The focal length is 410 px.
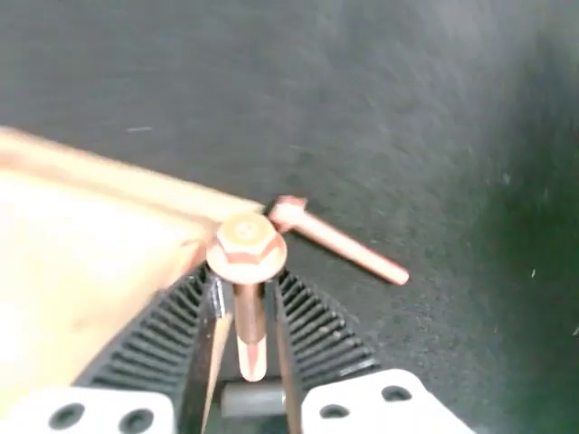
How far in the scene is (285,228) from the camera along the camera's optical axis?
206 mm

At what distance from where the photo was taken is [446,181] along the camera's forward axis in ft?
0.632

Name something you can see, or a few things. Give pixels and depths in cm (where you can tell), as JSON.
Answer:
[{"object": "black table cover", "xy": [407, 108], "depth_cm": 18.6}, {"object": "open cardboard box", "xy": [81, 262], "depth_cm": 21.9}, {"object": "bolt", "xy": [245, 256]}]

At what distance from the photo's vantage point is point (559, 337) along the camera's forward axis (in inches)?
7.80

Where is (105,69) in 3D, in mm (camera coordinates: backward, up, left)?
(-199, 68, 84)

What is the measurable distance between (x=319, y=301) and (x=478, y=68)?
135mm

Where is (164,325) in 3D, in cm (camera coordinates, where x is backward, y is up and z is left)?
(-9.5, -2.6, 2.7)

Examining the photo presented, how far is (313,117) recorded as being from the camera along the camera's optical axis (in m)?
0.192

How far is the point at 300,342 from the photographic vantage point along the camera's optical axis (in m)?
0.093

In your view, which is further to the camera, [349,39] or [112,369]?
[349,39]

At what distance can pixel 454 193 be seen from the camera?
0.194m

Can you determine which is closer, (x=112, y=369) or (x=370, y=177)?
(x=112, y=369)

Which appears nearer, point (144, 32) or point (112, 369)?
point (112, 369)

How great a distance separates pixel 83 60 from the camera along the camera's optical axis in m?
0.200

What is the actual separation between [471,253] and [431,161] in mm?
49

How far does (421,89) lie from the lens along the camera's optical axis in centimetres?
18.3

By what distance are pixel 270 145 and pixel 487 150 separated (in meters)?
0.099

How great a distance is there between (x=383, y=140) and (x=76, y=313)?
184mm
